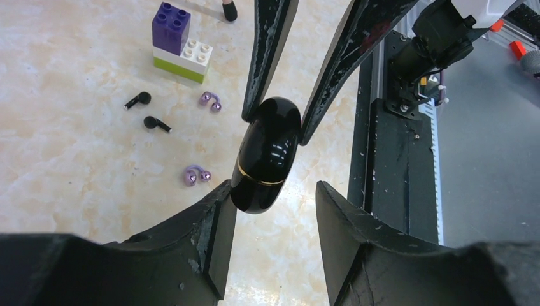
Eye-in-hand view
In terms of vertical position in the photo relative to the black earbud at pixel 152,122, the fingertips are further down.
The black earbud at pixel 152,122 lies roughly 22.5 cm from the fingertips.
